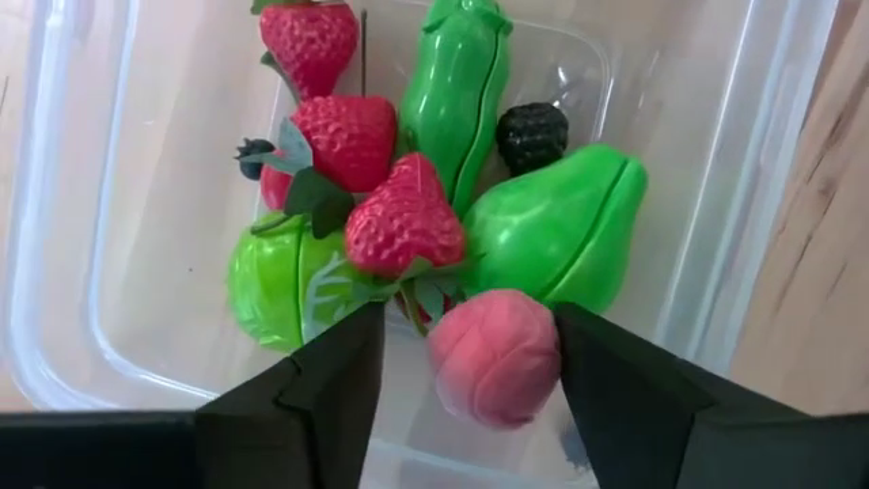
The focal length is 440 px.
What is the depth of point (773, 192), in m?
0.151
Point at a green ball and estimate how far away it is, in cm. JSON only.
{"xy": [279, 284], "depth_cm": 12.4}
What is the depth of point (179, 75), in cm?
17.3
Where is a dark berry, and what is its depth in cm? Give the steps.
Position in the image: (528, 133)
Edge pixels: (498, 147), (568, 124)
Apparent span = √((568 - 498)² + (147 - 124)²) = 74 px
Actual span ≈ 2.3 cm
Depth = focal length × actual span / apparent span = 440 × 2.3 / 74 = 13.7 cm
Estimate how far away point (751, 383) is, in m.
0.158
